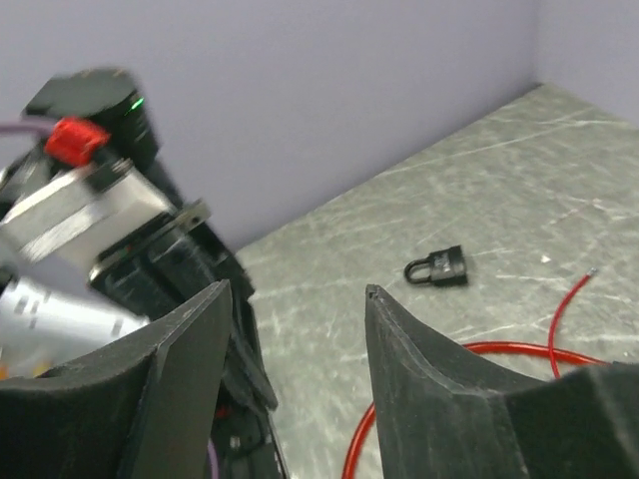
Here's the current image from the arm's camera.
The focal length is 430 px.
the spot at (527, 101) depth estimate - 81.8 cm.
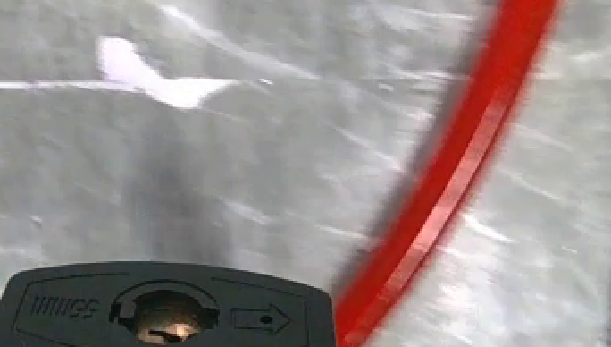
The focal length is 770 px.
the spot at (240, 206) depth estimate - 19.7 cm.
